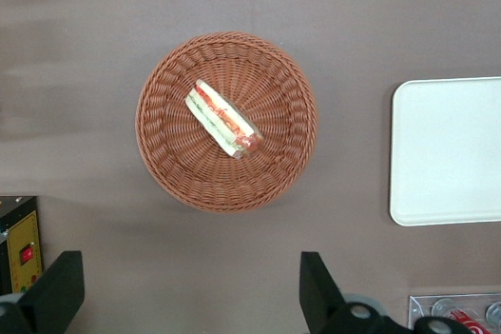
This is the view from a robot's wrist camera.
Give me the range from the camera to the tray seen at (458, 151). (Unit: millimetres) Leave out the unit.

634

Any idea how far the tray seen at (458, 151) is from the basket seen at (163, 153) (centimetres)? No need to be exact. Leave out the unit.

50

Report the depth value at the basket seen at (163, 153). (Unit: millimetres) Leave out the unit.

594

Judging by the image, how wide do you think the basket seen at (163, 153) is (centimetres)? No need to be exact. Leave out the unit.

28

